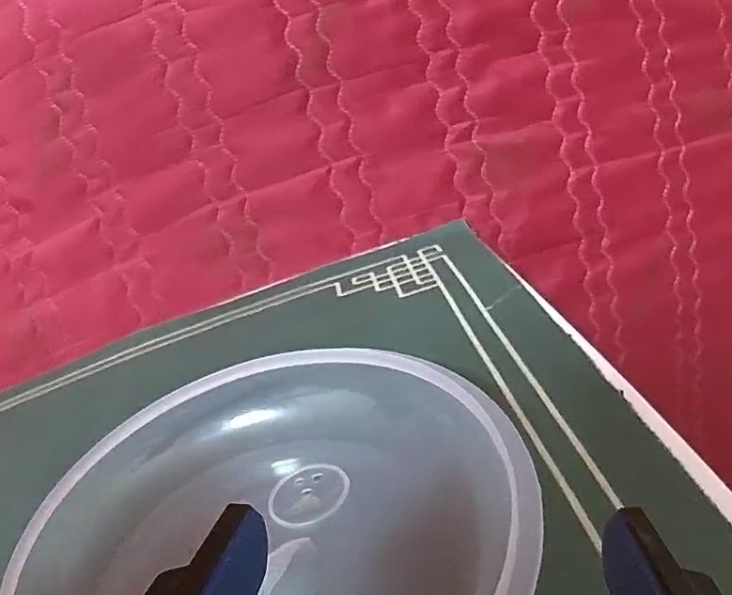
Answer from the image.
**In three-dimensional space, how far apart are the point at (661, 179) and the point at (259, 340)?**
About 38.5cm

**Tell me the distance from the viewpoint to the point at (344, 195).**
About 46.9cm

**Identify whichever of the point at (277, 13) and the point at (116, 578) lies farther from the camera.**
The point at (277, 13)

**Can you tell how far the point at (661, 179) is from the camera?**
About 48.4cm

**How far is it from the point at (116, 578) over to the point at (175, 329)?**
About 25.6cm

**Tell me how far into the scene the point at (214, 562) sits, measured from the camera.**
About 8.9cm

**depth of the point at (259, 340)**
About 39.4cm

**Give me the depth of the point at (175, 329).**
About 45.6cm

